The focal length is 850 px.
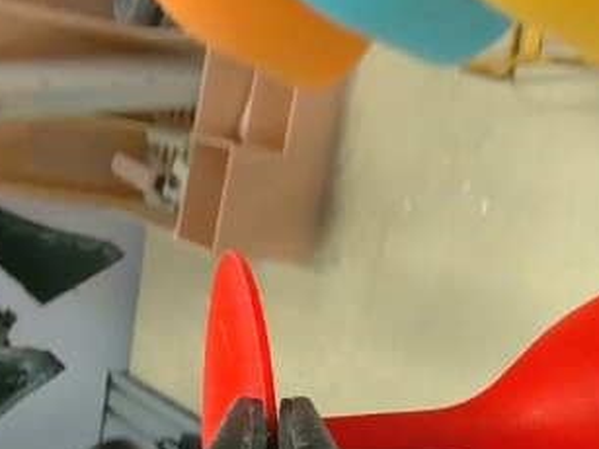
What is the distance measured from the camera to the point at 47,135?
0.870 metres

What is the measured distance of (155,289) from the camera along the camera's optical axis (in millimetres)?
903

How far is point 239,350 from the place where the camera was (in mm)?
158

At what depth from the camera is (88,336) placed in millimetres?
941

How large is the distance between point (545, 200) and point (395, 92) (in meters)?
0.164

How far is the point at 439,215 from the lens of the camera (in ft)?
1.883

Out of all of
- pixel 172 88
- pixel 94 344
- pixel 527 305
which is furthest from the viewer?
pixel 94 344

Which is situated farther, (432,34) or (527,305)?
(527,305)

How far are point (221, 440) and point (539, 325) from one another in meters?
0.412

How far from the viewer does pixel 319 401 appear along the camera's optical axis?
2.149ft

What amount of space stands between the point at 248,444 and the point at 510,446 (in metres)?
0.081

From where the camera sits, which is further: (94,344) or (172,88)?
(94,344)

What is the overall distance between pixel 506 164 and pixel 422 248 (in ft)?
0.282

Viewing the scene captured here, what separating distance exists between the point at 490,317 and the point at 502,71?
0.501 feet

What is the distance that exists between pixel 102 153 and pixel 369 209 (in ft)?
1.256

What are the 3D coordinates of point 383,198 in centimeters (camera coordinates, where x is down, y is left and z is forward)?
(-1.8, -6.1, 62.4)

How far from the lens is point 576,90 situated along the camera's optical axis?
1.635 ft

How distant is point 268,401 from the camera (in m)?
0.133

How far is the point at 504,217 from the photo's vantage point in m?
0.529

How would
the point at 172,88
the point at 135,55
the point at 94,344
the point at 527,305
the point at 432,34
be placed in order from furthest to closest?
the point at 94,344 → the point at 135,55 → the point at 172,88 → the point at 527,305 → the point at 432,34

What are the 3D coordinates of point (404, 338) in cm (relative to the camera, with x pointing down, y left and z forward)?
(8.0, -7.3, 58.8)

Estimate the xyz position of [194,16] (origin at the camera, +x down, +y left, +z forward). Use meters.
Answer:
(-0.083, 0.043, 0.354)
